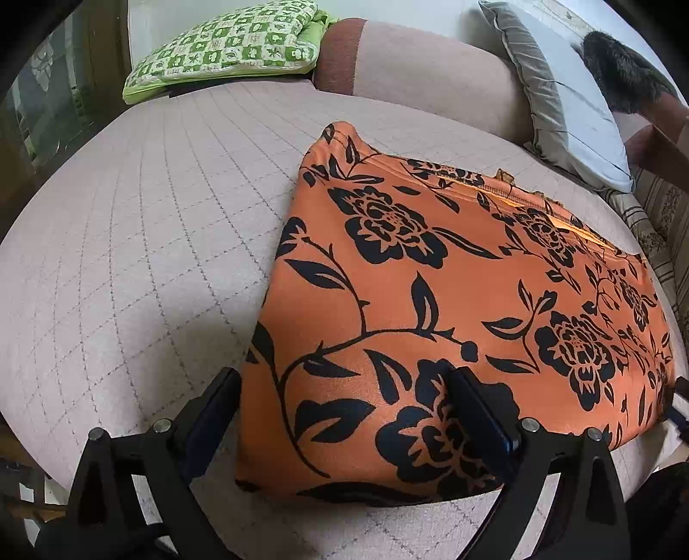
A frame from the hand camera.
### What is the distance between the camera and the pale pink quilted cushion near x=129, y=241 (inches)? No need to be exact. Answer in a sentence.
The range from the camera to the pale pink quilted cushion near x=129, y=241 is 6in.

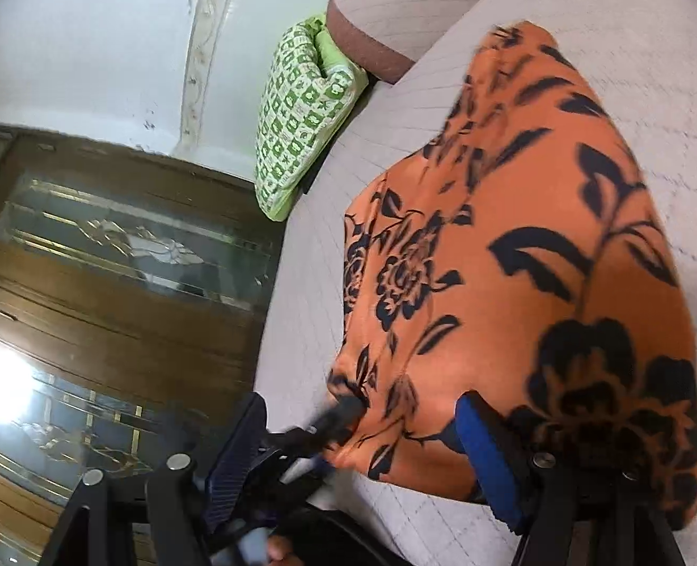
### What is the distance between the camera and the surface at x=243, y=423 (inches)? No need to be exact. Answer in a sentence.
The range from the camera to the surface at x=243, y=423 is 4in.

